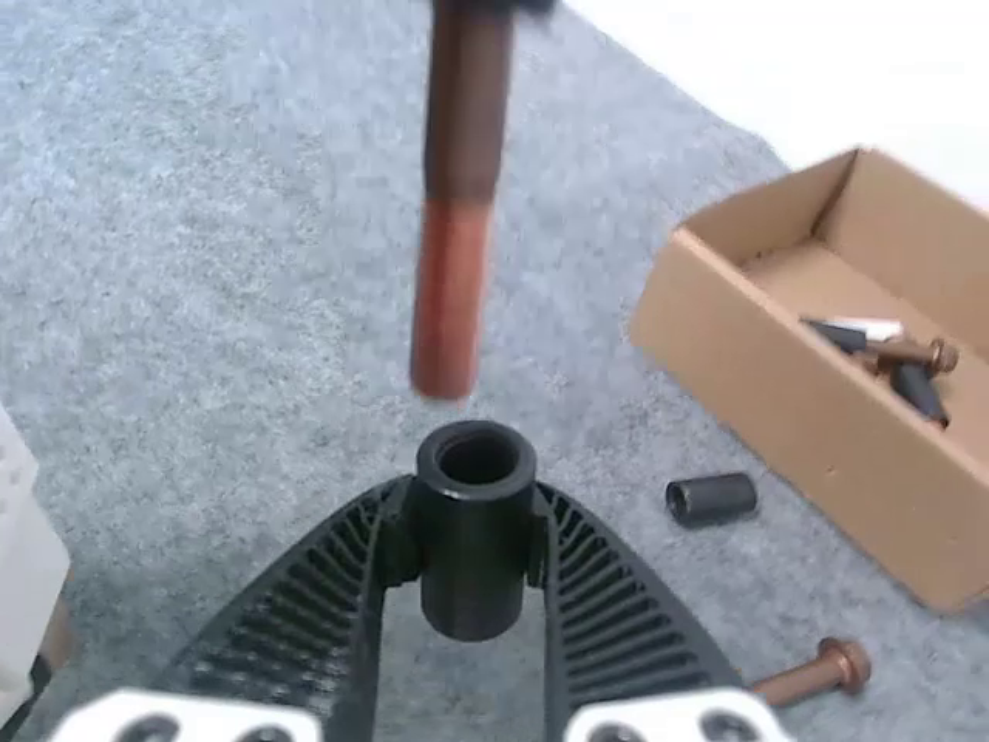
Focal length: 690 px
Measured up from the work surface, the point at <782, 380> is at 0.043 m.
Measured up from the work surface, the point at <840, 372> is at 0.065 m.
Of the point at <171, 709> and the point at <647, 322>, the point at <647, 322> is lower.
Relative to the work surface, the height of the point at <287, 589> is 0.150 m.
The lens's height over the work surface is 0.245 m.
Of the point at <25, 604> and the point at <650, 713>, the point at <25, 604> is lower.
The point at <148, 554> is 0.000 m above the work surface.
